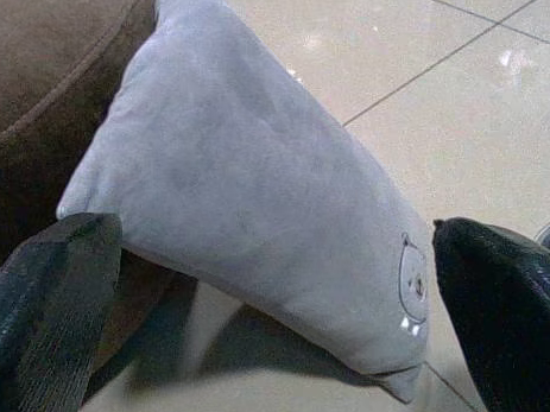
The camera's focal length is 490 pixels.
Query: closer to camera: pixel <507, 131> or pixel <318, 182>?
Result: pixel <318, 182>
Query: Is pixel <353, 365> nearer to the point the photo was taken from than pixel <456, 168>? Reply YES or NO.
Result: YES
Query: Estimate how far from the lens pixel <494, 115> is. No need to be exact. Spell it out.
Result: seventy-five centimetres
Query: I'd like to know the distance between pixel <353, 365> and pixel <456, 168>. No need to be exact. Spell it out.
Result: thirty-four centimetres
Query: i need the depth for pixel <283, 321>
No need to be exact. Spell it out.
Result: forty-three centimetres
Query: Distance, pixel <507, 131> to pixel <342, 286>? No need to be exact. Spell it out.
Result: forty-five centimetres
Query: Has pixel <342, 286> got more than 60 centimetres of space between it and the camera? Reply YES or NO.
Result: NO
